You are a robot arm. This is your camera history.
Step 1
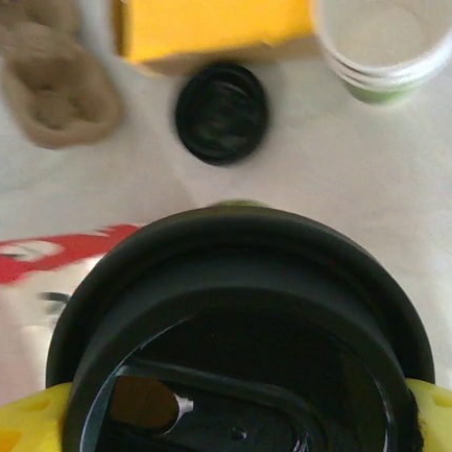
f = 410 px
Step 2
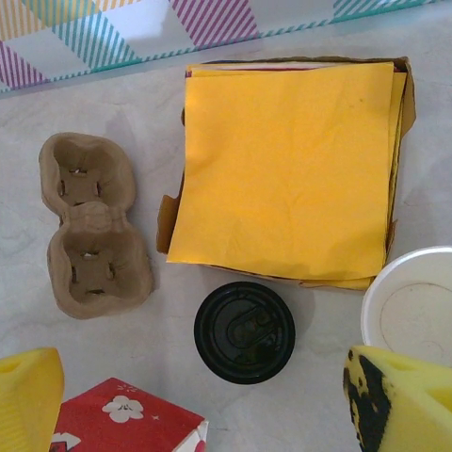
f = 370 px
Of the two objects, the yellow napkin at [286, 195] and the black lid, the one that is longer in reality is the yellow napkin.
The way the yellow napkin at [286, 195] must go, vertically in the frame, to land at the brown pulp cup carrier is down.
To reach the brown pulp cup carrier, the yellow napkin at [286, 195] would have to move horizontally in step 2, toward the left.
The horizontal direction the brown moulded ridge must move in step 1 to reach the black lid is right.
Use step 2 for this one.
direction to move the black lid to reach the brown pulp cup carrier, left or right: left
